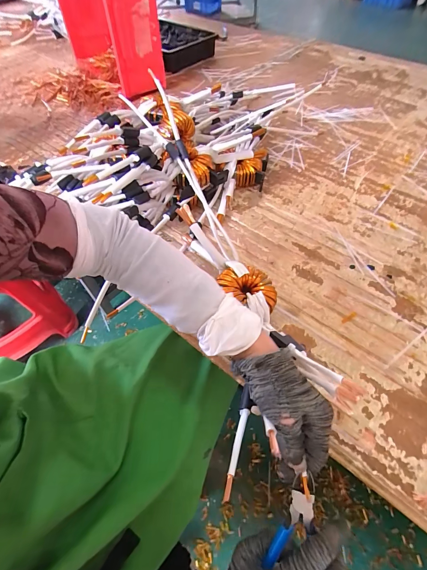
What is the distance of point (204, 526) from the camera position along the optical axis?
0.82 metres

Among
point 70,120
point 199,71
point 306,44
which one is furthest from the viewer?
point 306,44

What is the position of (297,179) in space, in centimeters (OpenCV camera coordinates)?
(18.3, -22.5, 59.7)

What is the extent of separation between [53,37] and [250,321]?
140.2 cm

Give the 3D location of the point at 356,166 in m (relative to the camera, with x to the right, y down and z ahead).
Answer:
(0.321, -0.263, 0.617)

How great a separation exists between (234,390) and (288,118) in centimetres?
69.4

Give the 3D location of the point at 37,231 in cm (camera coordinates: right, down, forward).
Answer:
(-13.9, -4.2, 22.5)

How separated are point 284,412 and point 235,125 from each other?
2.099 ft

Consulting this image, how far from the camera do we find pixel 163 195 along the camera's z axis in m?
0.51

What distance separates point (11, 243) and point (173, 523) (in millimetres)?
508

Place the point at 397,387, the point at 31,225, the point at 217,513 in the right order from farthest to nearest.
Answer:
the point at 217,513 → the point at 397,387 → the point at 31,225

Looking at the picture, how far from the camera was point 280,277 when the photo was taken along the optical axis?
455mm

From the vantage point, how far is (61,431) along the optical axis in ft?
1.28

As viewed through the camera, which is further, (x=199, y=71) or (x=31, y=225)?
(x=199, y=71)

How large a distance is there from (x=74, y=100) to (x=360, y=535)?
1.50 m

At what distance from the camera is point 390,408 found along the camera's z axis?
33.6 centimetres

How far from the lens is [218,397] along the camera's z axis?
1.692 ft

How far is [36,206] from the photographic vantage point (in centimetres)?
23.2

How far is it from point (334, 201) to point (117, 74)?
710mm

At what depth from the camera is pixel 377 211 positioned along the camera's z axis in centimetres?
53.1

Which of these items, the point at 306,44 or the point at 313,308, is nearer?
the point at 313,308

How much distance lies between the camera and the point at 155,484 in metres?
0.39

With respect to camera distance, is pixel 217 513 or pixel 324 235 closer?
pixel 324 235
